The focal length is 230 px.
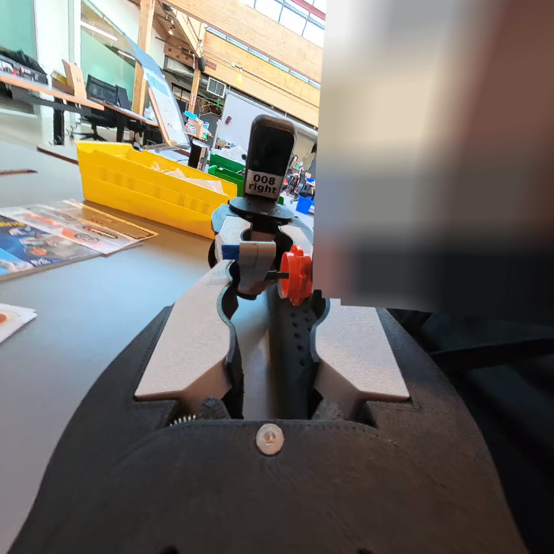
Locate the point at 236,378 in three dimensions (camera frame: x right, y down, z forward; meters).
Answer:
(-0.040, 0.099, 0.228)

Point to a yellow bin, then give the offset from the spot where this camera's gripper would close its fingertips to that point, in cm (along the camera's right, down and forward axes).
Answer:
(144,185), offset (-25.5, -16.1, 29.5)

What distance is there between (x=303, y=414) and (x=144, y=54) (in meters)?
1.63

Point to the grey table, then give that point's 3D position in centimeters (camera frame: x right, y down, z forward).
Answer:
(105, 314), at (-17.7, 3.9, 24.0)

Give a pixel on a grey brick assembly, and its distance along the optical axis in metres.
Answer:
[258, 254], 0.122 metres

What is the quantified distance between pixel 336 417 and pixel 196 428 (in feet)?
0.11

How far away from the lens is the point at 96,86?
394.9cm

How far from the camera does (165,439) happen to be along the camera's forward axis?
50 millimetres

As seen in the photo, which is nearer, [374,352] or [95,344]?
[374,352]

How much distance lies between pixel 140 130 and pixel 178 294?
513.8 cm

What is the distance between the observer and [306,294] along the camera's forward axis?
0.14 m

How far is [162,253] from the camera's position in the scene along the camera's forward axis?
389mm

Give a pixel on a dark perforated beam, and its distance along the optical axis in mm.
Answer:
(295,336), 296 mm

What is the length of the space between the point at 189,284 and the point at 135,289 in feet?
0.23

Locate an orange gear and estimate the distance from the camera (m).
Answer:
(295, 274), 0.134 m

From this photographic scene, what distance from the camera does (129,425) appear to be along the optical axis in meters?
0.06

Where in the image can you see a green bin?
[224,170]

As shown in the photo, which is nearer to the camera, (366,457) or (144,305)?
(366,457)

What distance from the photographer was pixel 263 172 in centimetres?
25.0

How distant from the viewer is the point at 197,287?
0.341 feet

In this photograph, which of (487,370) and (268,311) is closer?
(487,370)

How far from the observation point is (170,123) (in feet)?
3.85

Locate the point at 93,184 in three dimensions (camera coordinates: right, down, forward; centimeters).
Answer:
(-34.9, -17.5, 44.2)
